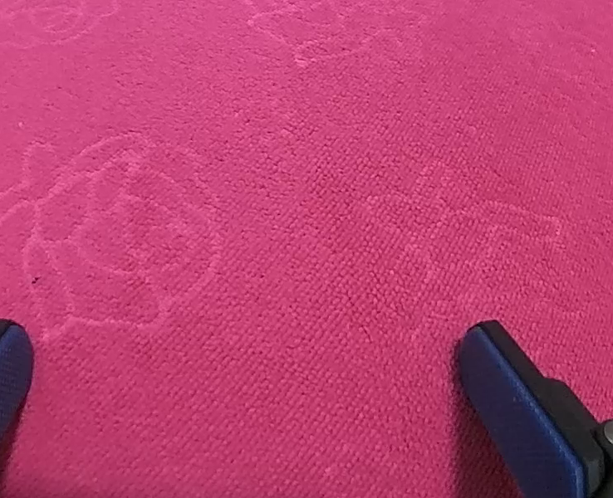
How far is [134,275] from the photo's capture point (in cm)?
12.4

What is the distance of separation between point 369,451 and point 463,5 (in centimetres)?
17.8

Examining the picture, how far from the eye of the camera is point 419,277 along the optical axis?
0.132 metres

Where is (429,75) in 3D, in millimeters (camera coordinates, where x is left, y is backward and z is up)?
(-44, -170, 60)

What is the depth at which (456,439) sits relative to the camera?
0.371 ft

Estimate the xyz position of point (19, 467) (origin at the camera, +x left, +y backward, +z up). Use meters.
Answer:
(0.063, -0.097, -0.053)

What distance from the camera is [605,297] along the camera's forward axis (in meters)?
0.135

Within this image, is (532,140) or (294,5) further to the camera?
(294,5)

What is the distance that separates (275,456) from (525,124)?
132mm

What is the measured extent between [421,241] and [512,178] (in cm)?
4.1

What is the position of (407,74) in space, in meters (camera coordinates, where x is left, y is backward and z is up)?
(-0.036, -0.168, 0.059)

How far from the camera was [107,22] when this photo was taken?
0.555 feet

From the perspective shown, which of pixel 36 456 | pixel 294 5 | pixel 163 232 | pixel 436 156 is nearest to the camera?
pixel 36 456

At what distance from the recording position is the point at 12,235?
0.124 meters

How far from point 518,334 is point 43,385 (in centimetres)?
11.9

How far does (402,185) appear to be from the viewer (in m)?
0.146

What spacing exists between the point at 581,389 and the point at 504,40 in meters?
0.138

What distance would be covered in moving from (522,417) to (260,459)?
56 mm

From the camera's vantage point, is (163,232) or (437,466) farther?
(163,232)

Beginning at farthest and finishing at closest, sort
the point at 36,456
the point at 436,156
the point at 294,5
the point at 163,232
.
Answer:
the point at 294,5
the point at 436,156
the point at 163,232
the point at 36,456

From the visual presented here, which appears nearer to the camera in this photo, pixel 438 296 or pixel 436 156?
pixel 438 296

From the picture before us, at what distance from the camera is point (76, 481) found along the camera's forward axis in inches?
3.85

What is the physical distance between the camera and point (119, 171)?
0.454ft
